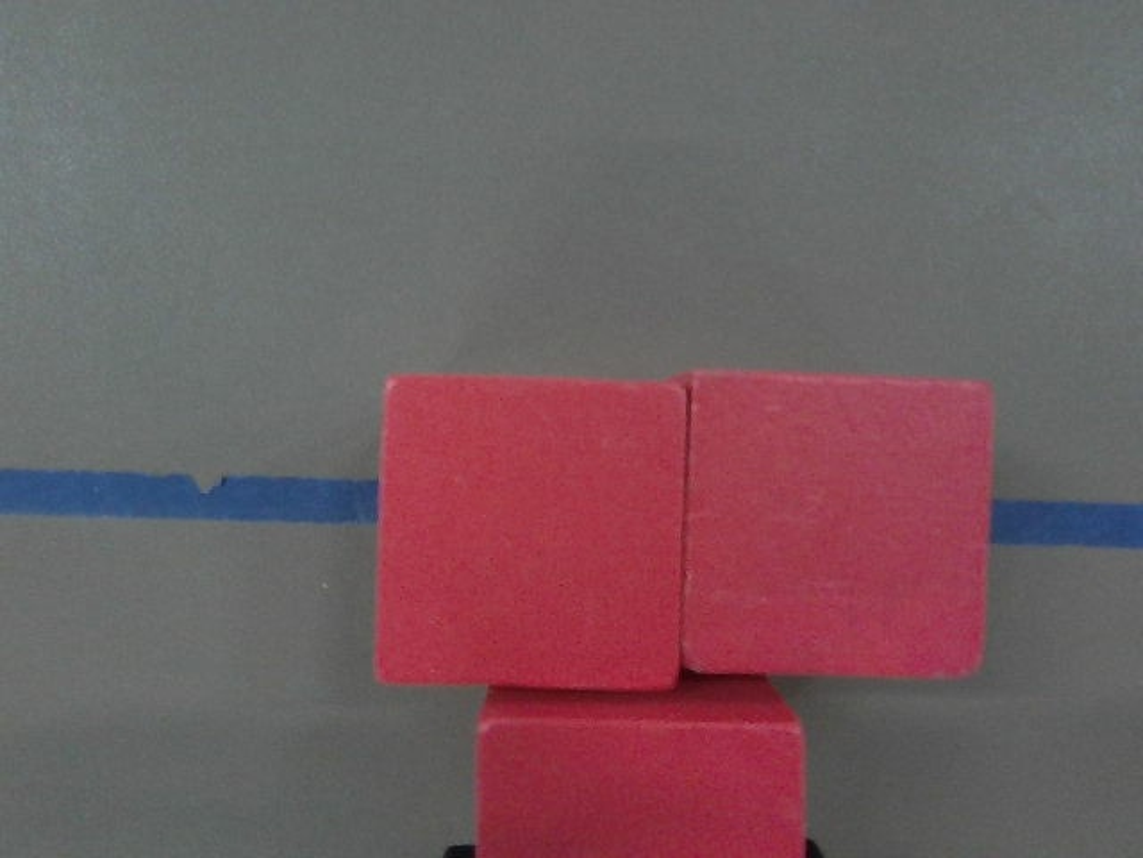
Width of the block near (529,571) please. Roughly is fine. Close to 5 centimeters.
